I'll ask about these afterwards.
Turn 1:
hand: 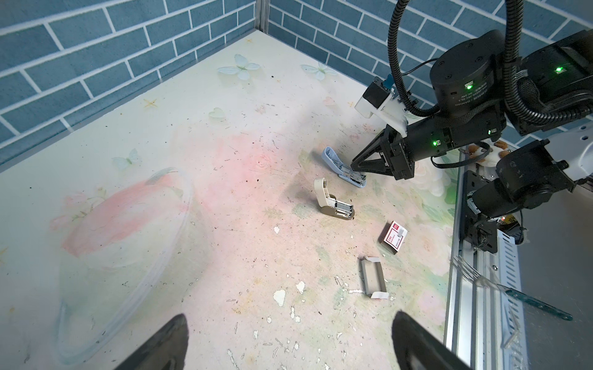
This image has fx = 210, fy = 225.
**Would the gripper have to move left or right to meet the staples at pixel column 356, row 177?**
right

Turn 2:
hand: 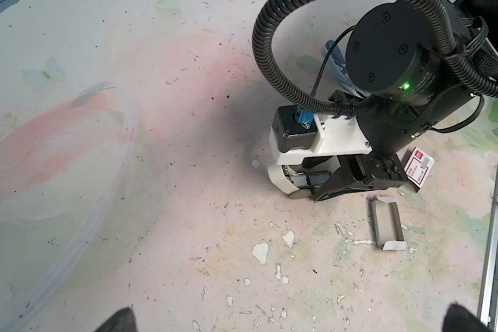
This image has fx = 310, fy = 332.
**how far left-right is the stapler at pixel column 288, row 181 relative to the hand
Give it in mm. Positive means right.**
5

